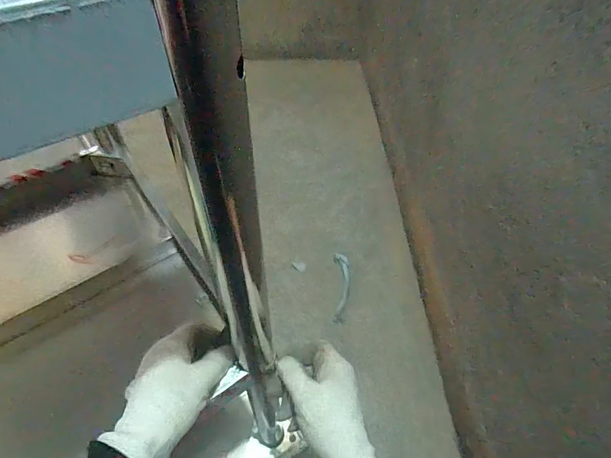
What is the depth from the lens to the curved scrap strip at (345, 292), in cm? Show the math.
Edge pixels: (339, 253), (339, 322)
Physical size across the view ≈ 15.4 cm
Size in the image = 322 - 253 = 69 px
Focal length ≈ 380 px
Depth = focal length × physical size / size in the image = 380 × 15.4 / 69 = 84.8 cm
